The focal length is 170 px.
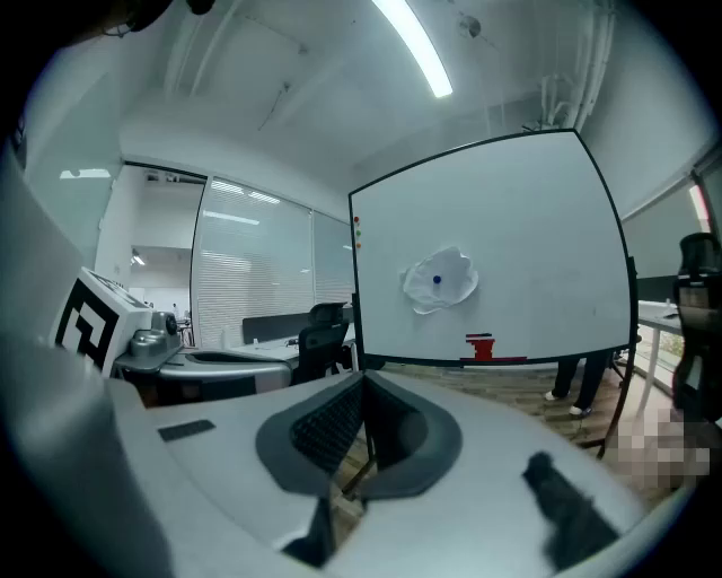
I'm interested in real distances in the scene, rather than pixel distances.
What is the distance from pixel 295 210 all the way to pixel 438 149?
2.46m

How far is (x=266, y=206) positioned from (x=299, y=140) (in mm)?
1272

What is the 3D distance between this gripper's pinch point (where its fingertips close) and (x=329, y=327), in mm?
1130

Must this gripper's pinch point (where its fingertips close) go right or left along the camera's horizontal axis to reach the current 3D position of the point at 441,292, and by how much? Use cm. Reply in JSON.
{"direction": "right", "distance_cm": 31.0}

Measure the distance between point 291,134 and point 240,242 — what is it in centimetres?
179.2

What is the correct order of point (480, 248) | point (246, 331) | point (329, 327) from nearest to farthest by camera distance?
point (480, 248)
point (329, 327)
point (246, 331)

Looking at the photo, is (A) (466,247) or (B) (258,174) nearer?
(A) (466,247)

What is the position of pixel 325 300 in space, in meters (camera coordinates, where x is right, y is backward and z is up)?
(-0.500, -2.176, -0.169)

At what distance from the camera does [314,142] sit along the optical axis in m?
2.09

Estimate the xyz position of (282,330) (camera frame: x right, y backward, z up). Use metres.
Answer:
(-0.859, -1.671, -0.447)

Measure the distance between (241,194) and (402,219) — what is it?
1805 mm

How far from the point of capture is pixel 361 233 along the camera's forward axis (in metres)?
0.86

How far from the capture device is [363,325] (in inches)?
33.16

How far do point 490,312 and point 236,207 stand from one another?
219.8cm

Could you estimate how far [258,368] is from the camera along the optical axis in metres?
0.12

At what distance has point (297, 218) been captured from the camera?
1.99 metres

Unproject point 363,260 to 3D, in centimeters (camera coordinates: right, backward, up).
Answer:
(-0.1, -84.8, 13.9)

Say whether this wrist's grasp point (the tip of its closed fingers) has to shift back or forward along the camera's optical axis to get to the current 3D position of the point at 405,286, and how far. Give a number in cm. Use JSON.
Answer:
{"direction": "forward", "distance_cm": 60.6}

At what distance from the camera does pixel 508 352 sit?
1.577ft

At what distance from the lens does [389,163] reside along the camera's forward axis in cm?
259.0

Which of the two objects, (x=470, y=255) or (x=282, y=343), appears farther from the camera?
(x=282, y=343)

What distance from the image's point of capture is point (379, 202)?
31.34 inches

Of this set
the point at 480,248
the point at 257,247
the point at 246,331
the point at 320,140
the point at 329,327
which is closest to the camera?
the point at 480,248

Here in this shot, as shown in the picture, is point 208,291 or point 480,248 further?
point 208,291

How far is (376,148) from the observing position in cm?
243.3

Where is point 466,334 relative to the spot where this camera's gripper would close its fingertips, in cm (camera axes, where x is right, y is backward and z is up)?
(39.2, -46.7, -12.3)

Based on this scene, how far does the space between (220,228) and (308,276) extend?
109.5 cm
